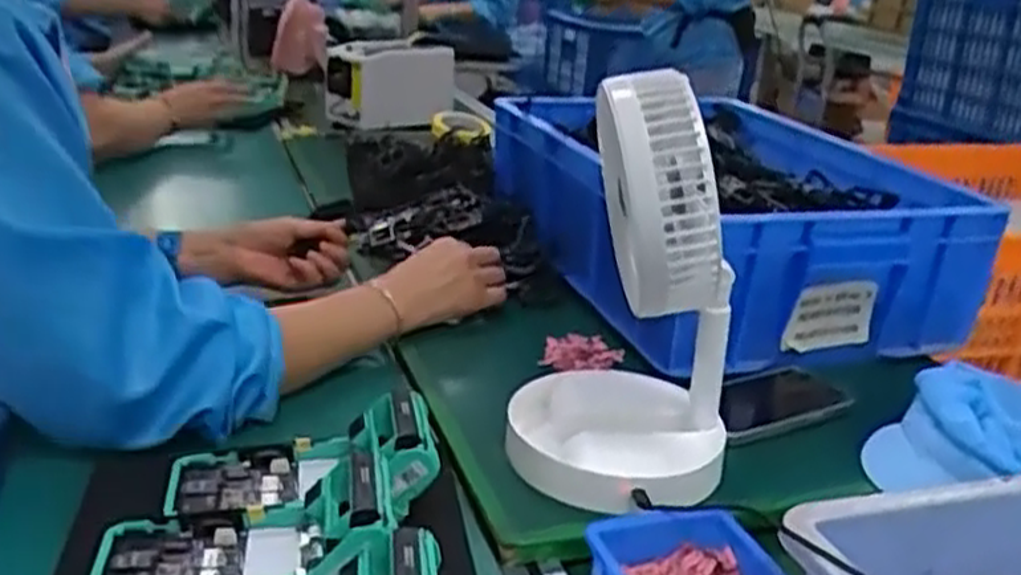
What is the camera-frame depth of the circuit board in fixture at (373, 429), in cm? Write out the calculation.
Opposite edges: (165, 515), (431, 431)
Actual size across the view ≈ 18.7 cm
Apparent size = √((431 − 165)² + (515 − 431)²) = 279 px
Focal length ≈ 960 px
Distance from the camera = focal length × actual size ÷ apparent size = 960 × 18.7 ÷ 279 = 64.3 cm
